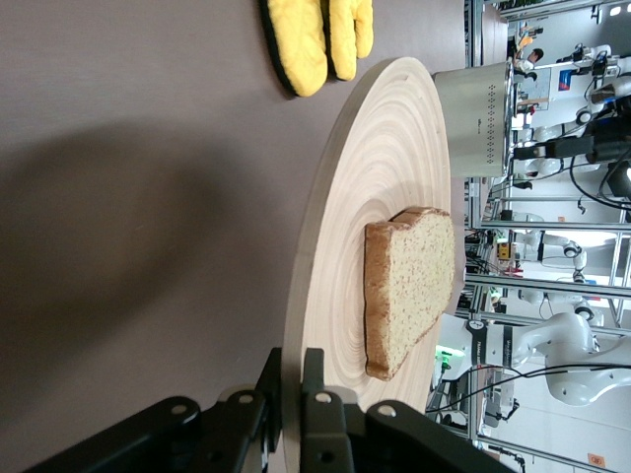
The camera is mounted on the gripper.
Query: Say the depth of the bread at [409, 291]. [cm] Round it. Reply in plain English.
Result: Along the camera's viewing axis, the bread at [409, 291] is 28 centimetres out.
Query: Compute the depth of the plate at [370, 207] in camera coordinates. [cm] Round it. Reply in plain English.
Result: The plate at [370, 207] has a depth from the camera of 25 centimetres.
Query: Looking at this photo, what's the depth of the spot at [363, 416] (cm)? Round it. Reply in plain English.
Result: The estimated depth of the spot at [363, 416] from the camera is 12 centimetres.
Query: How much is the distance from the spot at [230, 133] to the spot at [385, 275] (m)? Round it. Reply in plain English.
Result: In the real scene, the spot at [230, 133] and the spot at [385, 275] are separated by 0.17 metres, point to point.
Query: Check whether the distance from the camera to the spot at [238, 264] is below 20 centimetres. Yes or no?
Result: no
